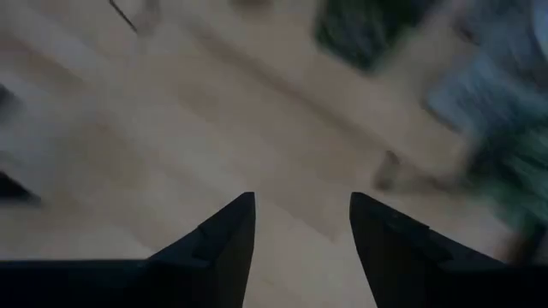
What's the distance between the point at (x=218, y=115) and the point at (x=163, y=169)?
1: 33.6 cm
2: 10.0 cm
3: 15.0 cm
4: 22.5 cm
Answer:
2
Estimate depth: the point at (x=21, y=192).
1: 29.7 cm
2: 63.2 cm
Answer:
1
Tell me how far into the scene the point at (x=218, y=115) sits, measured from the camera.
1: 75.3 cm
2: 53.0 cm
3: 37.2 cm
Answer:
3
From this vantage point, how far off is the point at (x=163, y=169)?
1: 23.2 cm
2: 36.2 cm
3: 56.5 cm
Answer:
2
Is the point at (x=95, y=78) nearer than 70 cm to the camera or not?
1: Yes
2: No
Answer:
1
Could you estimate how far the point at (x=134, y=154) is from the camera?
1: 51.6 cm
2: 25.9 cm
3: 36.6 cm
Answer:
3
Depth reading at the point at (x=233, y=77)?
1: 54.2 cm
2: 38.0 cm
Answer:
2
